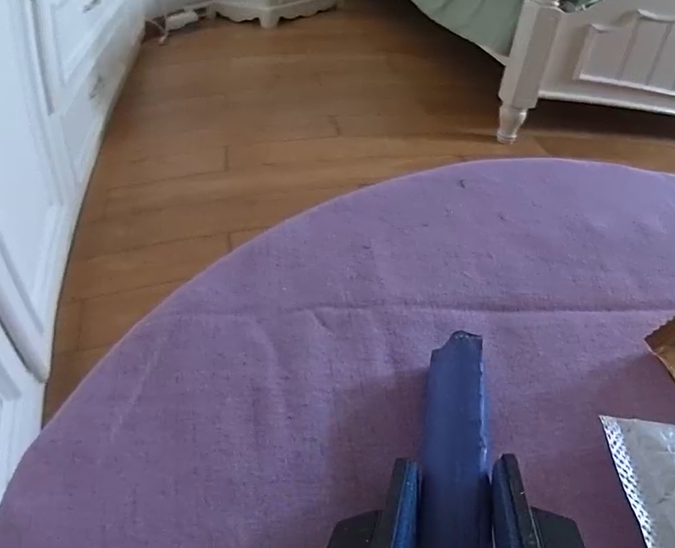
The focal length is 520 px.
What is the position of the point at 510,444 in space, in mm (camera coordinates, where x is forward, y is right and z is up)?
(127, 45, -45)

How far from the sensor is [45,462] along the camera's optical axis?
114mm

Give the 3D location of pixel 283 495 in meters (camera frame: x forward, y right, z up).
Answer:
(0.114, -0.014, -0.050)

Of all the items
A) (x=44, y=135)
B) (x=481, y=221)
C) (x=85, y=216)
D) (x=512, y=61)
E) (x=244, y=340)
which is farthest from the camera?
(x=512, y=61)

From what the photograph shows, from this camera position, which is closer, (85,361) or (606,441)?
(606,441)

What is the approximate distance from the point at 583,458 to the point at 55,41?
1.100 metres

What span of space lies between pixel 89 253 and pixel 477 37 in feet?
4.147

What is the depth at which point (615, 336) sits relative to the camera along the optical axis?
0.158m

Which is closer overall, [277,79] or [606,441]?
[606,441]

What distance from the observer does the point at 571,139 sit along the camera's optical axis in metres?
1.509

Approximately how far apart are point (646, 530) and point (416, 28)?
8.188ft

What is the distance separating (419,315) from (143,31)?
2.369 metres

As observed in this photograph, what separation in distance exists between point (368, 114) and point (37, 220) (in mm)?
1013

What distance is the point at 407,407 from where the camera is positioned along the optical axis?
0.133 metres

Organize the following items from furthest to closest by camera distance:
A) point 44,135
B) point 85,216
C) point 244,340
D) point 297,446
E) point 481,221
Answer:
point 85,216, point 44,135, point 481,221, point 244,340, point 297,446

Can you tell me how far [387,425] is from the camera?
129 millimetres

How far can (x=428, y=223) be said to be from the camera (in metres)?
0.188

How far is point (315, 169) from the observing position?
1277 mm

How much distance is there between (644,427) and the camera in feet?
0.412

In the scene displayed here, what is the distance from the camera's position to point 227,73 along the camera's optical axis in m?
1.757

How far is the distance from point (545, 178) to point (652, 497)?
152 millimetres

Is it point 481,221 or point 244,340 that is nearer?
point 244,340

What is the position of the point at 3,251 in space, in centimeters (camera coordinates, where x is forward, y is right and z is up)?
(61.8, -46.6, 4.9)
